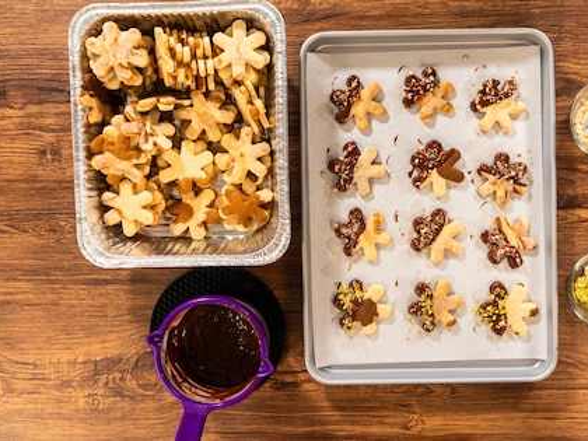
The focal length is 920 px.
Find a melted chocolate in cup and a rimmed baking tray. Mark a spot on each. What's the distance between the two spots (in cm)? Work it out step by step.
Melted chocolate in cup: at (212, 353), depth: about 115.3 cm
Rimmed baking tray: at (409, 202), depth: about 120.8 cm
Difference in the image plane: about 31.2 cm
Depth difference = 120.8 - 115.3 = 5.5 cm
Straight-line distance = sqrt(difference in the image plane^2 + depth difference^2) = sqrt(31.2^2 + 5.5^2) = 31.7 cm
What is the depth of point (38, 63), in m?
1.202
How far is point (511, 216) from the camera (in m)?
1.208
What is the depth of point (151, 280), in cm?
121.0
